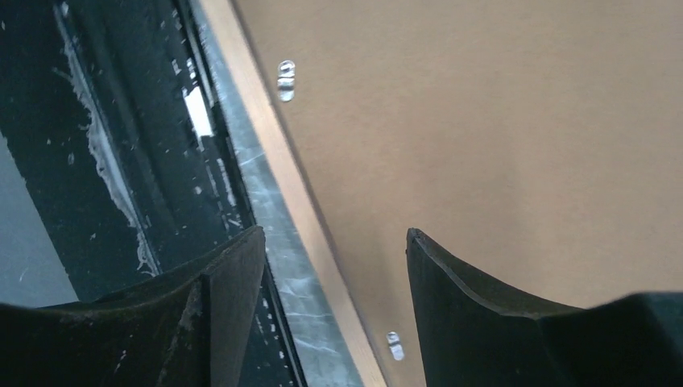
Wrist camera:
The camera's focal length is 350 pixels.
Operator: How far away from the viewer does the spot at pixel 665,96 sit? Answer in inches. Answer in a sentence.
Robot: As far as I can tell, the spot at pixel 665,96 is 9.2 inches from the camera.
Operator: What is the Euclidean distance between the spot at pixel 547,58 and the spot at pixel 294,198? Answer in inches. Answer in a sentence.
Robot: Measured point to point, the spot at pixel 547,58 and the spot at pixel 294,198 are 7.4 inches apart.
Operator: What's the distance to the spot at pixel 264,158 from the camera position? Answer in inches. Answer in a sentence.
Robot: The spot at pixel 264,158 lies at roughly 8.8 inches from the camera.
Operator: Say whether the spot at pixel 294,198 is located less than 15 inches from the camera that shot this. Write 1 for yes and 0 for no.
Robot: 1
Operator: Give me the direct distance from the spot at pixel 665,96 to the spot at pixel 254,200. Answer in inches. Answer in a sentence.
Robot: The distance separating the spot at pixel 665,96 and the spot at pixel 254,200 is roughly 11.2 inches.
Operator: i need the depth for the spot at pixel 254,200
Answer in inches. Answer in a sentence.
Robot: In camera coordinates, the spot at pixel 254,200 has a depth of 9.0 inches.
